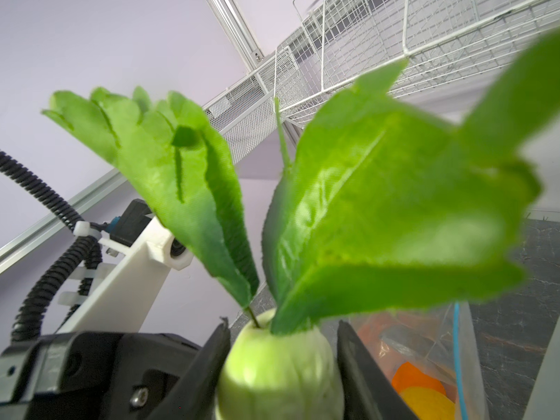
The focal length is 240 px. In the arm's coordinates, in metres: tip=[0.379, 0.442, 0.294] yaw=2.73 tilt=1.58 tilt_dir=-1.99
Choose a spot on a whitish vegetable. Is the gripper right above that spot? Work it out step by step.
Whitish vegetable: pixel (280, 375)
Spot straight below the gripper: (280, 336)
Offset right in the picture ~ 0.010 m
Offset up in the picture ~ -0.023 m
Picture right, in the arm's axes = (cos(yaw), sin(yaw)) = (cos(2.73), sin(2.73)) = (-0.916, 0.400)
Picture up, in the arm's axes = (-sin(yaw), cos(yaw)) = (-0.400, -0.916)
Move = offset right * picture right + offset up * picture up = 0.010 * (-0.916, 0.400) + (-0.023) * (-0.400, -0.916) = (0.000, 0.025) m
Target = tip + move = (0.379, 0.442) + (0.000, 0.025) = (0.379, 0.467) m
Length of the move = sqrt(0.000**2 + 0.025**2) = 0.025 m
Lined up (within 0.02 m)? 0.025 >= 0.02, so no
